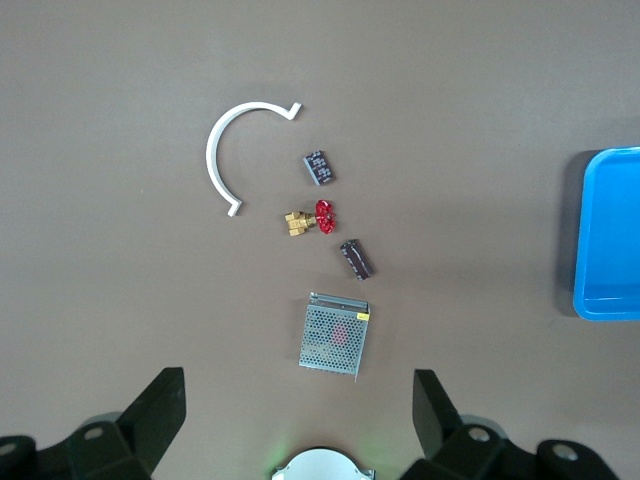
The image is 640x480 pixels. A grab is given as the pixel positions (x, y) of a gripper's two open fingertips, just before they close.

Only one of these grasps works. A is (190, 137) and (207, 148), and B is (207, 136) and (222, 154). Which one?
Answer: B

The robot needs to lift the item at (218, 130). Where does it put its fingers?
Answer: [[210, 125], [227, 136]]

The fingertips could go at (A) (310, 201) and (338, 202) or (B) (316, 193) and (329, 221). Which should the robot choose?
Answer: A

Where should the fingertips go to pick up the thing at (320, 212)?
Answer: [[311, 219], [339, 210]]

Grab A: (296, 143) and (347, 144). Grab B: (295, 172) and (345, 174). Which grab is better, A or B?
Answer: B

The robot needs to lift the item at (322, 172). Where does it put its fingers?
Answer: [[305, 174], [333, 160]]

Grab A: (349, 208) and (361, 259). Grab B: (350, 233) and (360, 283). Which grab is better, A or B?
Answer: B

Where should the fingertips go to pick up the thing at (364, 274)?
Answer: [[345, 266], [369, 252]]

